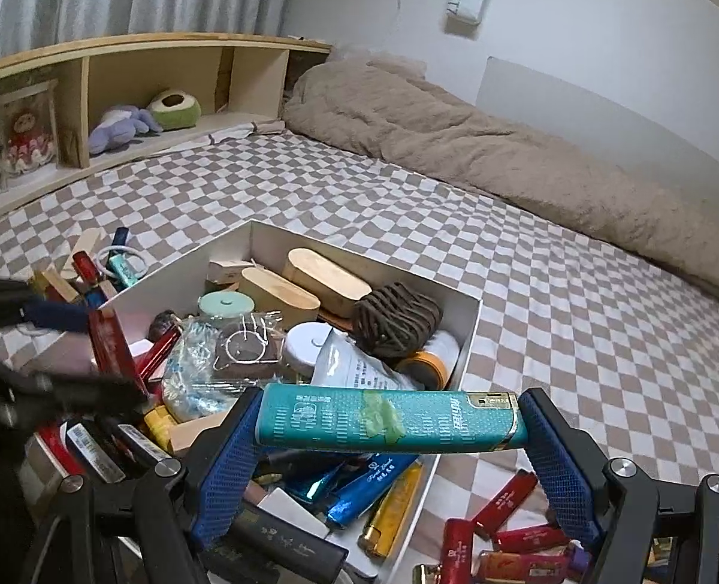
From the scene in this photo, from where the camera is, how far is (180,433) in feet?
0.64

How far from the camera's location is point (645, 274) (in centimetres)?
73.0

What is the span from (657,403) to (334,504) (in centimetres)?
47.4

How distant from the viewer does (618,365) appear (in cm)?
44.6

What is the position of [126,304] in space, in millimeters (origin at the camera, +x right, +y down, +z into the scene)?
(-195, 10, 263)

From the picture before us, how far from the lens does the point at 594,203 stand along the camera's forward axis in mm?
810

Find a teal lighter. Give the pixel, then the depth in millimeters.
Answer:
[390, 416], 101 millimeters

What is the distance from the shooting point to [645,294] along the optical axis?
25.38 inches

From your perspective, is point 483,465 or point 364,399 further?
point 483,465

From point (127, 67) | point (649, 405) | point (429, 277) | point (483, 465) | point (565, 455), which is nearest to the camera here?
point (565, 455)

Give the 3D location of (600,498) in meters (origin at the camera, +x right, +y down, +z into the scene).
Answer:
(0.049, 0.044, 0.056)

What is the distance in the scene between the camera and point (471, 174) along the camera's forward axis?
95.2 centimetres

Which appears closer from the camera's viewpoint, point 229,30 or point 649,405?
point 649,405

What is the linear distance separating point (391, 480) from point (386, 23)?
1.45 metres

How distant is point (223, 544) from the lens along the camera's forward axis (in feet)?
0.48

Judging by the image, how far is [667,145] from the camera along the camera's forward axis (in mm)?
852

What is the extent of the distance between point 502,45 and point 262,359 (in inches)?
50.19

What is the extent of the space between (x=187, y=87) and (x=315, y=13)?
0.64m
